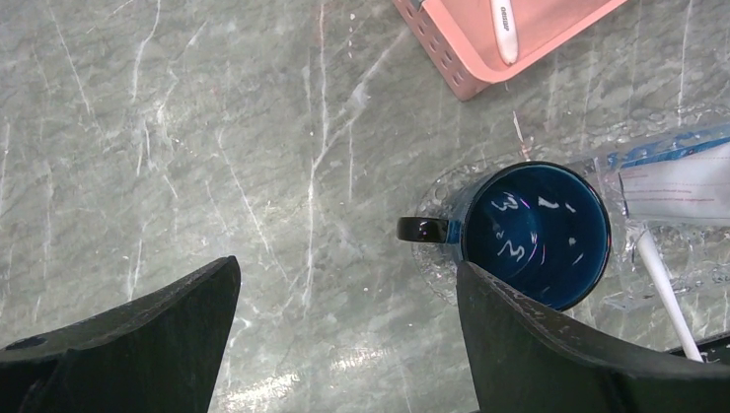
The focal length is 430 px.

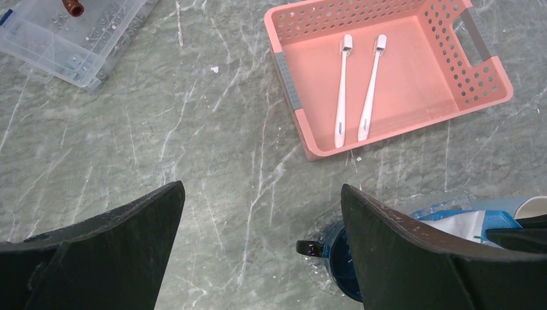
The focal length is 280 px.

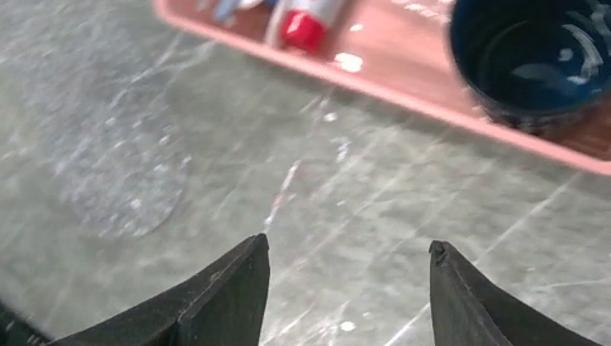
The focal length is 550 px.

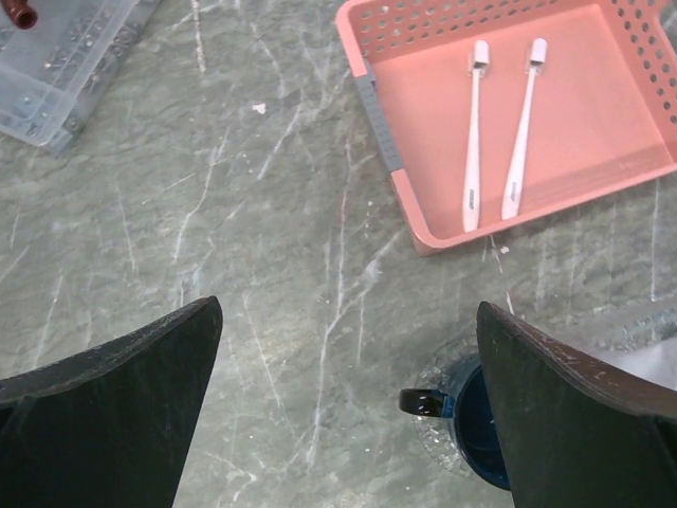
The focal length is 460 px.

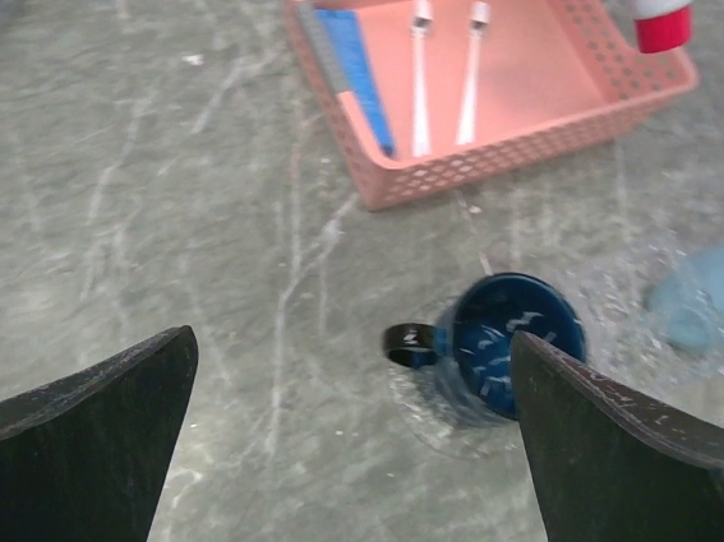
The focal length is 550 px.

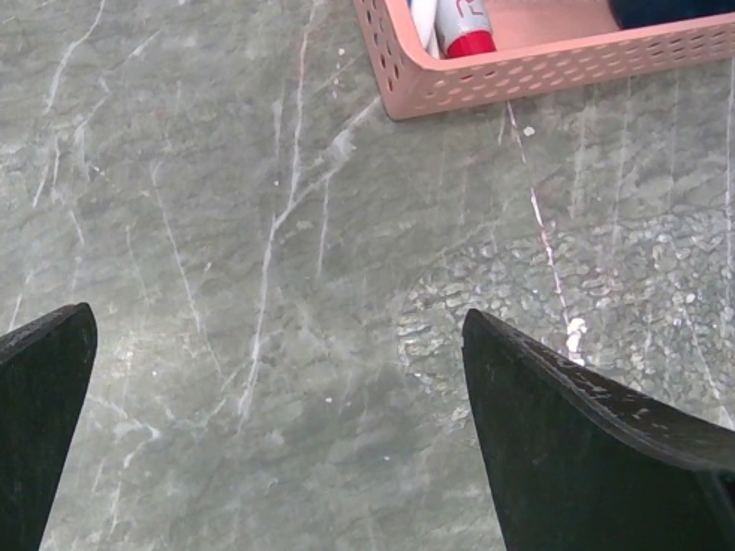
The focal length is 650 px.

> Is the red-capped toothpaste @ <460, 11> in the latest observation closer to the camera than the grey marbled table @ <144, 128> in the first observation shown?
No.
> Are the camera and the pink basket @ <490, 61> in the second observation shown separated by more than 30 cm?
Yes.
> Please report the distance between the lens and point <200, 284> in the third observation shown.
Roughly 10.9 cm.
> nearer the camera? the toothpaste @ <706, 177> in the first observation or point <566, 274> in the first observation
The toothpaste @ <706, 177> in the first observation.
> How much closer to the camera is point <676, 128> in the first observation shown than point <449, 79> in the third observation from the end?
9.2 cm.
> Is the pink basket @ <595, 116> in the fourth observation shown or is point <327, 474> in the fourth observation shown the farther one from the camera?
The pink basket @ <595, 116> in the fourth observation shown.
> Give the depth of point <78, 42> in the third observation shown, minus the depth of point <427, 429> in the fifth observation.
10.6 cm.
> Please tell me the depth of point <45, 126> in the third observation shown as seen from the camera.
Roughly 49.4 cm.
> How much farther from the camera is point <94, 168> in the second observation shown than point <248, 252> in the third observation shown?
25.5 cm.
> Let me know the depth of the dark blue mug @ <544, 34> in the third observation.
Roughly 31.7 cm.
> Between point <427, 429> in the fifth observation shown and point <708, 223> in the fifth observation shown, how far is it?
Roughly 33.2 cm.
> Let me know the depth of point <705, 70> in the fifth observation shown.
Roughly 56.6 cm.
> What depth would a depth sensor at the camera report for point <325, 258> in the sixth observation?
Roughly 37.0 cm.
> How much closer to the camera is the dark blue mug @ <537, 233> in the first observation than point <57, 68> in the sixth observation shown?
4.9 cm.
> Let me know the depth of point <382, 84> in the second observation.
Roughly 44.5 cm.
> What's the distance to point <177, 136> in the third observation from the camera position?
Roughly 43.5 cm.
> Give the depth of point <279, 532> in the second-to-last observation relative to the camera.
Roughly 34.4 cm.
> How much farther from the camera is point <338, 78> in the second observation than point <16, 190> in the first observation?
12.4 cm.
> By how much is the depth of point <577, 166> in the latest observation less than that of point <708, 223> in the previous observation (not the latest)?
7.7 cm.
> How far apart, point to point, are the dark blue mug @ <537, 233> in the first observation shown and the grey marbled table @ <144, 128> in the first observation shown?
Roughly 30.0 cm.
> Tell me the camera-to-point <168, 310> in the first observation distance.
Roughly 9.6 cm.
